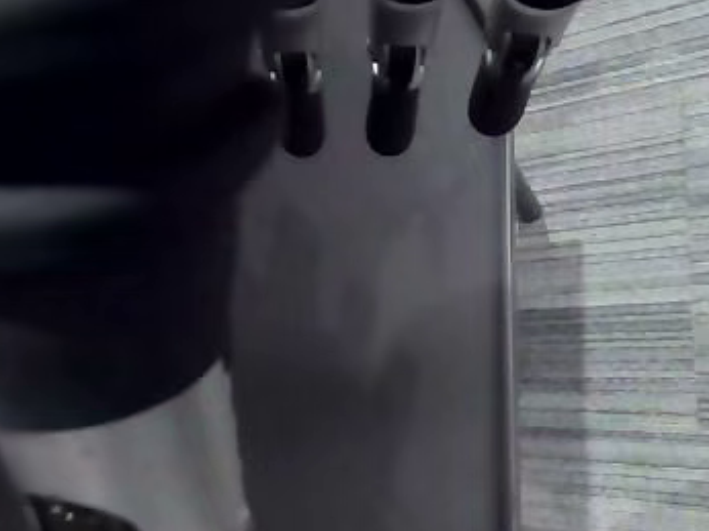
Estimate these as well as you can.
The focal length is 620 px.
The depth of the spot at (126,470) is 0.063m.
Between the spot at (257,462) and the spot at (525,236), the one closer to the camera is the spot at (257,462).
The spot at (183,244) has a depth from the camera of 0.058m.
Relative to the camera, the spot at (216,445) sits at a depth of 0.072m.
